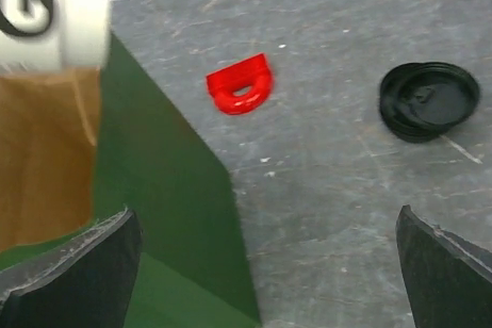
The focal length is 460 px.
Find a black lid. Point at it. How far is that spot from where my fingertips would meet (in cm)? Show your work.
Where the fingertips would meet: pixel (267, 220), depth ≈ 15.0 cm
Black lid: pixel (429, 92), depth ≈ 51.7 cm
Ahead = object depth - fingertip depth = 51.7 - 15.0 = 36.7 cm
Right of the fingertips ≈ 17.8 cm
Down from the fingertips ≈ -10.3 cm
Distance = √(ahead² + right² + down²) = √(36.7² + 17.8² + (-10.3)²) = 42.1 cm
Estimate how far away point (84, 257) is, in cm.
10.6
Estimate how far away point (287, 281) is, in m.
0.502
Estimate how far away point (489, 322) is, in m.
0.088
